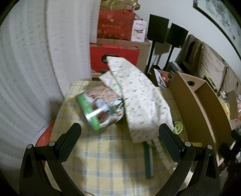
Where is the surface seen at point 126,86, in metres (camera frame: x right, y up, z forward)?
(0.014, 0.023, 0.189)

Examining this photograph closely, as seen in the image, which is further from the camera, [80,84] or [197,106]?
[80,84]

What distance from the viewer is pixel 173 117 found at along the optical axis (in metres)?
0.269

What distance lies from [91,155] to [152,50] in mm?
864

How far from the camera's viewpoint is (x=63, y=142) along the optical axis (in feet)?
0.208

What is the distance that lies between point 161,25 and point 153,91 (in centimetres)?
61.7

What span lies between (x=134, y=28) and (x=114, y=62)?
46.9 centimetres

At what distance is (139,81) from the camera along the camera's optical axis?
0.212m

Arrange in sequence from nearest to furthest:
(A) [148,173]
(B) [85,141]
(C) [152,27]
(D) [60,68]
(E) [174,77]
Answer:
(A) [148,173], (B) [85,141], (D) [60,68], (E) [174,77], (C) [152,27]

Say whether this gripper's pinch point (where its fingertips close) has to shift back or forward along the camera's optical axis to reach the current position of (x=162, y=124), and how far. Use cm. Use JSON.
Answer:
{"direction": "back", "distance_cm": 3.5}

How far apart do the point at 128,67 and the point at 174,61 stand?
3.478ft

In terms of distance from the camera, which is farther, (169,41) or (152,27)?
(169,41)

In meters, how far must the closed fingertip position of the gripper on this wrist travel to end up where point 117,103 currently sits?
0.057

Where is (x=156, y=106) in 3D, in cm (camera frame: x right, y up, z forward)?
(8.4, -2.2, 20.2)

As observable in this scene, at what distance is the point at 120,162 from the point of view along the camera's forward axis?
0.173 metres

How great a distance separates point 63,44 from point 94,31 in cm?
35.3

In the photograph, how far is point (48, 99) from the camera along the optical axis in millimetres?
293

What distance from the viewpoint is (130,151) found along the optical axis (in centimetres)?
19.2

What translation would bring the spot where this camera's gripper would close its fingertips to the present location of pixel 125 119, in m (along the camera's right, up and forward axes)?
(0.016, -0.026, 0.119)

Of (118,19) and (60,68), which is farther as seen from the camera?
(118,19)

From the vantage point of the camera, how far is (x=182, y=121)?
260 mm

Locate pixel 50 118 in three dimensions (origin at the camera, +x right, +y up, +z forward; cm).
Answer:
(-33.4, -10.4, 34.8)

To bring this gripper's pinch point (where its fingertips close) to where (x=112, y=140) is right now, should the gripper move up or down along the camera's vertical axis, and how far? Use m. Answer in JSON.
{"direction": "down", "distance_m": 0.071}

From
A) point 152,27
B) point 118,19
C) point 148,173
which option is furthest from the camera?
point 152,27

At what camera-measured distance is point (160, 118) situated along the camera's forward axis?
19.1cm

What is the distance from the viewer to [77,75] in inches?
15.64

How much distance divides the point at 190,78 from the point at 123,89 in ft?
1.133
